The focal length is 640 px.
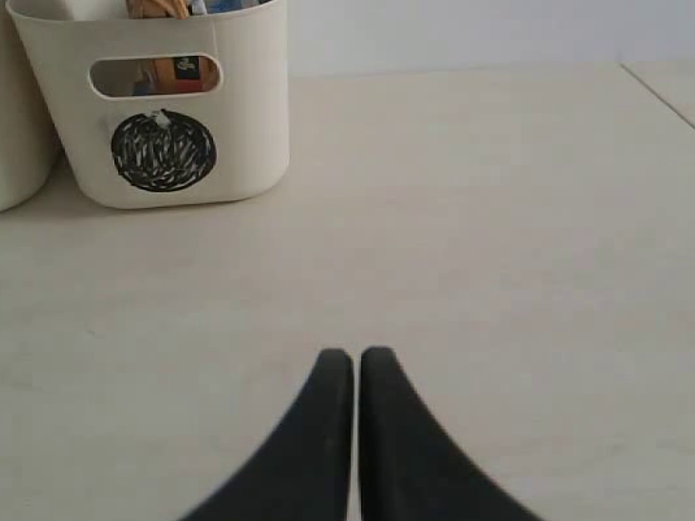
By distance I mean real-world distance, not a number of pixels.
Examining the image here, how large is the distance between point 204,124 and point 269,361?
0.17 meters

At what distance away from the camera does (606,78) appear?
644 millimetres

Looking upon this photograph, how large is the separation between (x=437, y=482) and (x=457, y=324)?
0.31 meters

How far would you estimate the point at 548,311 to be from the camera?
1.254 feet

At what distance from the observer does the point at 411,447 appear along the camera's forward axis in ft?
0.27

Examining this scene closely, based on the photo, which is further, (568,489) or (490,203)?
(490,203)

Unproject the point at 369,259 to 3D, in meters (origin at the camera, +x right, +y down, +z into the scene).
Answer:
(0.015, -0.001, 0.425)

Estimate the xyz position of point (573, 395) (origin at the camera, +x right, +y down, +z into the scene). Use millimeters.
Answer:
(116, 69, 333)

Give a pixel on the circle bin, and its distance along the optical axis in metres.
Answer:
(255, 91), 0.427 metres

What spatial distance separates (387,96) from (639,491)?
43.2 centimetres

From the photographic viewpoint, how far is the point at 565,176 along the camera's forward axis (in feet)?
1.64

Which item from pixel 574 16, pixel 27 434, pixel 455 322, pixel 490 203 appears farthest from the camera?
pixel 574 16

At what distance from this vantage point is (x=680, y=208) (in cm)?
46.0

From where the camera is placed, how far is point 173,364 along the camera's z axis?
1.176ft

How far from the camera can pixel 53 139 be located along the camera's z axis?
1.647 feet

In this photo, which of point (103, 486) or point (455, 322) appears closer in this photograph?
point (103, 486)

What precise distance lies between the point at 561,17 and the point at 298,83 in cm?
27.8

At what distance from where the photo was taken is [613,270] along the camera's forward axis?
0.41 meters
